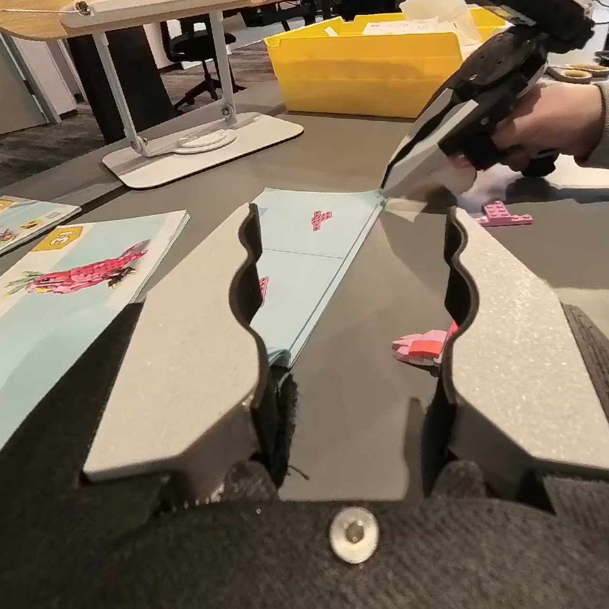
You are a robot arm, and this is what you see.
direct distance the spot at pixel x=516, y=394–the spot at pixel x=335, y=249 (m): 0.245
shallower of the spot at pixel x=62, y=68 and the spot at pixel x=335, y=249: spot at pixel x=335, y=249
the spot at pixel x=270, y=300 range from camera (m): 0.276
depth of the spot at pixel x=516, y=394 (m): 0.070
distance from the spot at pixel x=62, y=68 to the spot at pixel x=104, y=21 (m): 4.360
the spot at pixel x=423, y=171 depth from viewpoint (m): 0.308
dist the spot at pixel x=415, y=385 to the spot at pixel x=270, y=300 (m): 0.112
the spot at pixel x=104, y=21 depth value (m): 0.392
